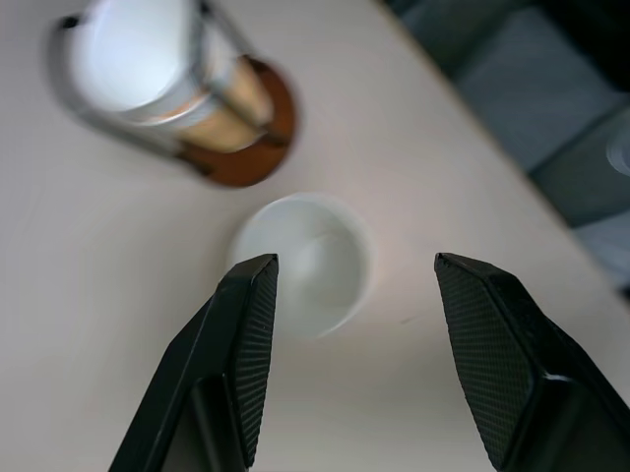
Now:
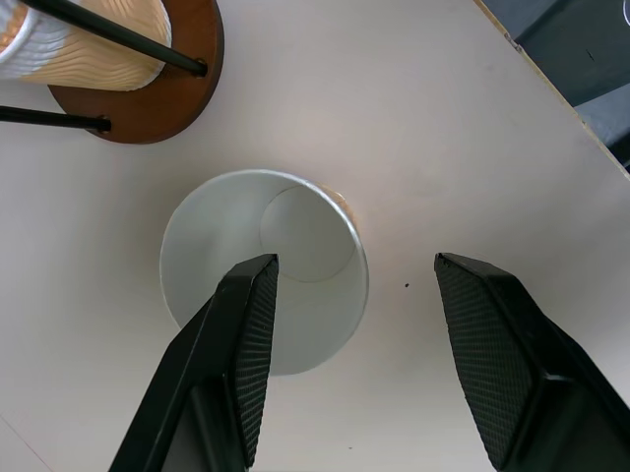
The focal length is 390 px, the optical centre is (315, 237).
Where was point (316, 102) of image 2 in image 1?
[351, 175]
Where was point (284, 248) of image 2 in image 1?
[311, 277]
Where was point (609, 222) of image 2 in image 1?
[572, 291]
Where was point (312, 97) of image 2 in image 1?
[349, 171]
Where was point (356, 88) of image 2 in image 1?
[381, 169]
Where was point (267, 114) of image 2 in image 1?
[314, 179]
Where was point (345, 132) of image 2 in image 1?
[369, 198]
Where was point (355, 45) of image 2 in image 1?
[384, 140]
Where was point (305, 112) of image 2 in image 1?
[342, 181]
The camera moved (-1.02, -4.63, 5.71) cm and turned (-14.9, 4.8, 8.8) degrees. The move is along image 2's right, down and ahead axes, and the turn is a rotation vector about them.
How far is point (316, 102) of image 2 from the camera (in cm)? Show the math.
Same point in image 1: (351, 175)
Lens distortion: small
With the camera's turn undone = (351, 175) rotated by (14.9, -4.8, -8.8) degrees = (301, 62)
Shift in y = 62 - 102 = -40 px
Pixels from centre = 62 - 237 = -175 px
Depth = (focal length * move down - pixels from centre * move ahead) / shift = (390 * (-4.63) - (-175) * 5.71) / (-40) = (-1805.7 - (-999.25)) / (-40) = -806.45 / (-40) = 20.2 cm
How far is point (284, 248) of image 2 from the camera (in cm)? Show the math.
Same point in image 1: (311, 277)
Lens distortion: small
With the camera's turn undone = (311, 277) rotated by (14.9, -4.8, -8.8) degrees = (276, 178)
Shift in y = 178 - 248 = -70 px
Pixels from centre = 178 - 237 = -59 px
Depth = (focal length * move down - pixels from centre * move ahead) / shift = (390 * (-4.63) - (-59) * 5.71) / (-70) = (-1805.7 - (-336.89)) / (-70) = -1468.81 / (-70) = 21.0 cm
